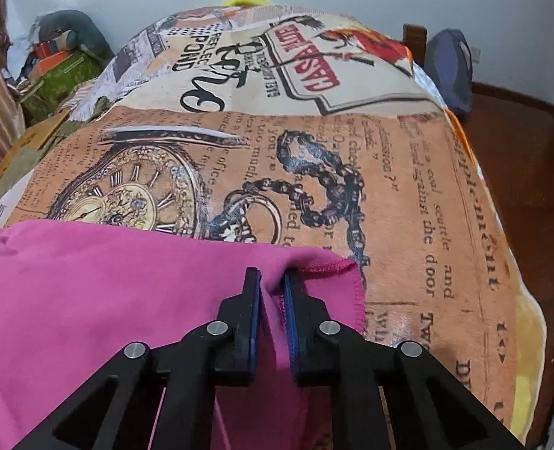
- Camera distance of the spot at pixel [359, 37] (millimeters)? Number only.
= 312
- i need the depth for the pink pants near [84, 293]
Use millimeters. Number only.
= 116
- What is the depth value of the spot at pixel [186, 45] (millimeters)? Number only.
= 418
